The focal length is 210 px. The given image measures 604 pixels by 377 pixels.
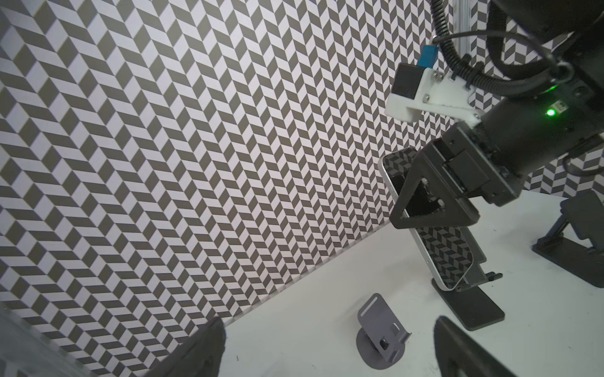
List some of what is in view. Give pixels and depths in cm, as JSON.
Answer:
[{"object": "black stand", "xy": [470, 310], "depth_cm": 37.1}, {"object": "phone", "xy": [444, 251], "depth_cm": 22.4}, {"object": "grey stand", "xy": [381, 333], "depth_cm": 34.1}]

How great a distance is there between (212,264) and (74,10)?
448 mm

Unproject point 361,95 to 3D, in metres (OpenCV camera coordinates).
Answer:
(0.106, -0.256, 0.543)

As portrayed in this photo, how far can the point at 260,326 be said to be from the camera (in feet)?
1.579

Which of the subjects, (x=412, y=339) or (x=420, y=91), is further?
(x=412, y=339)

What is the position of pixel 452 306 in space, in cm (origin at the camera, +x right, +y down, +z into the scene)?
(23.9, 17.7, 38.6)

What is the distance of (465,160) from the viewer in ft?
0.499

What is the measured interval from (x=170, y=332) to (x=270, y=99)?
0.554m

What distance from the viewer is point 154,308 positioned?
465 millimetres

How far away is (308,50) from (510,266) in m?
0.592

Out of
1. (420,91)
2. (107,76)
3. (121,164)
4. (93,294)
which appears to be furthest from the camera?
(93,294)

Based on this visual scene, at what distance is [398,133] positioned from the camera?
62.7 cm

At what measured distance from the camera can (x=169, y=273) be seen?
458 mm

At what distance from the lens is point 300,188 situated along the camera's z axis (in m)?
0.544

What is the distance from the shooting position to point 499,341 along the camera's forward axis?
0.329 metres

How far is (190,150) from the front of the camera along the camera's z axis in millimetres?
413

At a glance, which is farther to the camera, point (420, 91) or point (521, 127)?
point (420, 91)

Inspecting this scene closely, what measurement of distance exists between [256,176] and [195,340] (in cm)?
43.3
